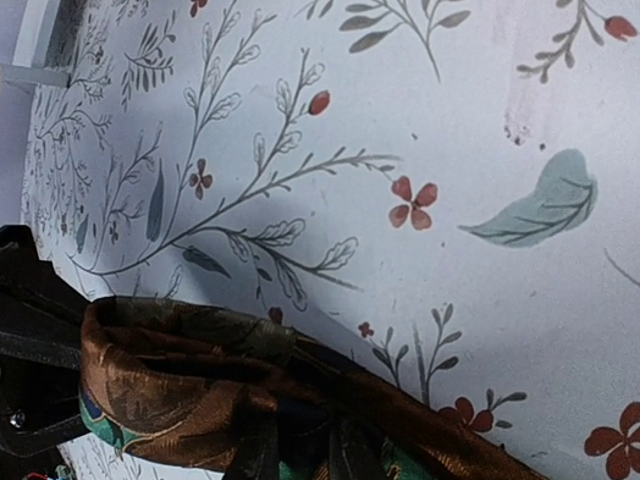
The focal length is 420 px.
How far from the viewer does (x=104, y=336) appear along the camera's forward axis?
3.45 inches

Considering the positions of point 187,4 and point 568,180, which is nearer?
point 568,180

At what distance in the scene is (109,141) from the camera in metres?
0.207

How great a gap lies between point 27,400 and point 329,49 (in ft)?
0.492

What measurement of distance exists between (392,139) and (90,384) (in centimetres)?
9.1

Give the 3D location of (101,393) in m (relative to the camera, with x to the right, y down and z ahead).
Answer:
(-0.050, 0.037, 0.084)

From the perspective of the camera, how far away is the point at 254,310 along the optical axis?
124mm

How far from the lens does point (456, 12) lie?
0.080 m

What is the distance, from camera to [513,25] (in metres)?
0.071

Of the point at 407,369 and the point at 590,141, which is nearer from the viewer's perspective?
the point at 590,141

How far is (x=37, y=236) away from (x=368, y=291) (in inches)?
14.98

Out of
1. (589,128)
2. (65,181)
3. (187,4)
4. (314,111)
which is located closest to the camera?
(589,128)

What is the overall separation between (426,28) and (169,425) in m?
0.108

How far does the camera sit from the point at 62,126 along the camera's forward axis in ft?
0.925

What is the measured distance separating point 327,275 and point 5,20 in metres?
0.566

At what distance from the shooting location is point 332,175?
104 millimetres

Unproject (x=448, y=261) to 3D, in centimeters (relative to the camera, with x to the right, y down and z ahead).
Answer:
(2.7, 0.5, 8.4)

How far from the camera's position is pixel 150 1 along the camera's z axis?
0.591 ft

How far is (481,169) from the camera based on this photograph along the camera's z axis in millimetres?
79

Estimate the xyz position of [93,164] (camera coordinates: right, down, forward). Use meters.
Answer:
(-0.136, -0.045, 0.223)

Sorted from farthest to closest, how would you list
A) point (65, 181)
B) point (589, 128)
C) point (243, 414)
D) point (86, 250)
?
point (65, 181)
point (86, 250)
point (243, 414)
point (589, 128)

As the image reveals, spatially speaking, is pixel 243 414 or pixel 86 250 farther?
pixel 86 250

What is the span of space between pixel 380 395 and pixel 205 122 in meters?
0.107
